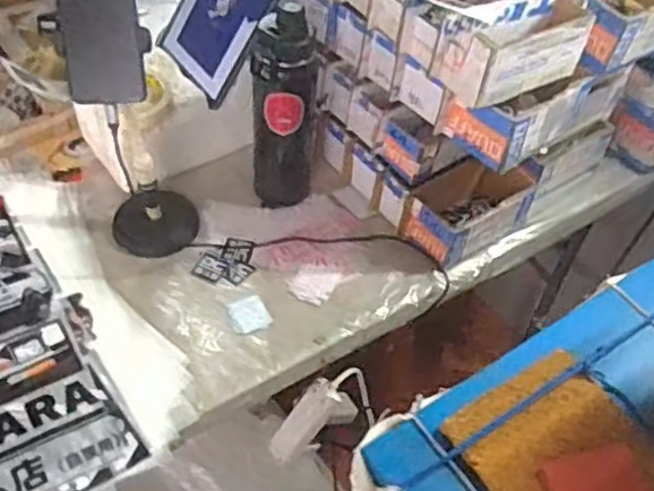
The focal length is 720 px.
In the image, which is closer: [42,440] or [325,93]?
[42,440]

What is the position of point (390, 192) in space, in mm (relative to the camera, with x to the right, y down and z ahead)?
(88, -71, 981)

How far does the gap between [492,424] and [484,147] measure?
371mm

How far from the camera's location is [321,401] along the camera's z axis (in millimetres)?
916

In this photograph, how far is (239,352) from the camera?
83.9 cm

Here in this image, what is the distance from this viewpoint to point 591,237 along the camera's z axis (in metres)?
1.382

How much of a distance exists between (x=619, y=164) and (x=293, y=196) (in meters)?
0.506

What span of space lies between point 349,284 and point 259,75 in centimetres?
27.9

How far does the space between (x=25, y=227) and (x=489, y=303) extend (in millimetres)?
1078

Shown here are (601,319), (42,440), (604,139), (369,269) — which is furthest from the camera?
(604,139)

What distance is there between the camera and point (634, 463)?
1.814 feet

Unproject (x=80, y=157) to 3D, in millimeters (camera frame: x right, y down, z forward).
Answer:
(-361, -128, 1082)

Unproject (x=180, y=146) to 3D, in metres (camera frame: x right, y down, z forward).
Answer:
(-0.199, -0.134, 0.999)

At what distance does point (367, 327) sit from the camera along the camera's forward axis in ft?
2.907

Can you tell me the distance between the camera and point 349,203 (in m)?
1.019

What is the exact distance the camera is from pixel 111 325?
850mm

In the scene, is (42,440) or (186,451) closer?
(42,440)

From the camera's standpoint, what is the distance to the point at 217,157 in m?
1.026

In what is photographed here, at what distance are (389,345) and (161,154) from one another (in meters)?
0.827

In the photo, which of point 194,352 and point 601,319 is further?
point 194,352

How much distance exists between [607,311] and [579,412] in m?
0.129

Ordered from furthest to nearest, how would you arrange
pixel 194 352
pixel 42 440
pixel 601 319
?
1. pixel 194 352
2. pixel 42 440
3. pixel 601 319

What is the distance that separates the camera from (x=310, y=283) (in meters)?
0.917
